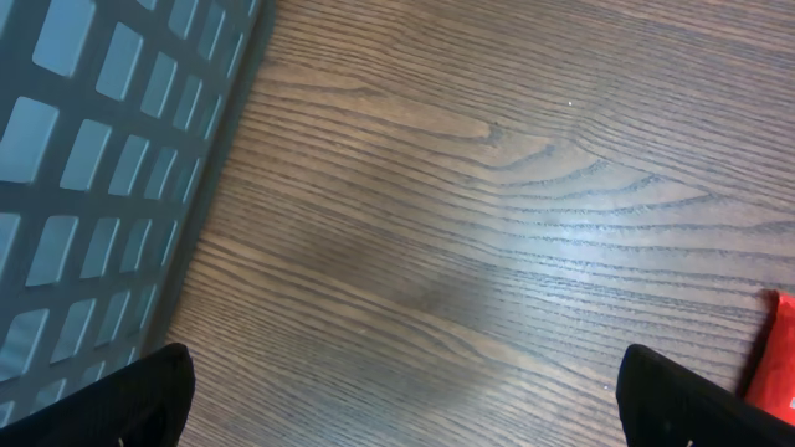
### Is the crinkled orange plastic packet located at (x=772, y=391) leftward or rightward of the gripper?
Right.

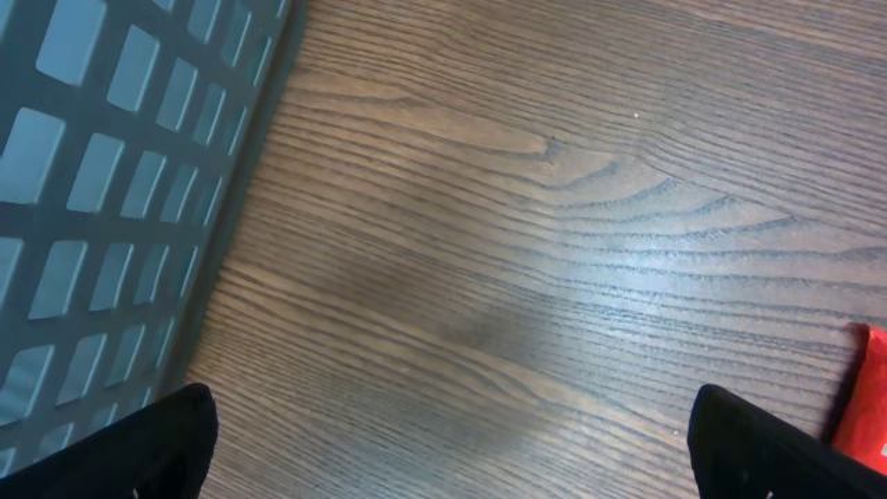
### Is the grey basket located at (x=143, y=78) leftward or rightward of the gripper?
Left.

